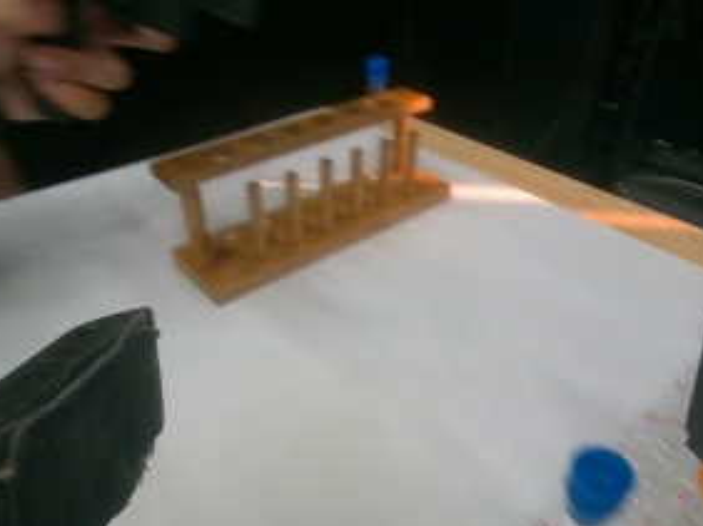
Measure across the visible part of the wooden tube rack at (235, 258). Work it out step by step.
Real size ≈ 10.4 cm
Edge pixels: (285, 123), (326, 253)
Size in pixels = √((326 − 285)² + (253 − 123)²) = 136 px
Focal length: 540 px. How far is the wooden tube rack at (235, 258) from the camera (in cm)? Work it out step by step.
Depth = focal length × real size / size in pixels = 540 × 10.4 / 136 = 41.3 cm
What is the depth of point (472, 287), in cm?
39.2
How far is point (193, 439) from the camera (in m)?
0.29
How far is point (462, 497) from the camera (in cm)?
26.1
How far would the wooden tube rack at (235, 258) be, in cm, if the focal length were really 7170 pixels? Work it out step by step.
Depth = focal length × real size / size in pixels = 7170 × 10.4 / 136 = 548.3 cm
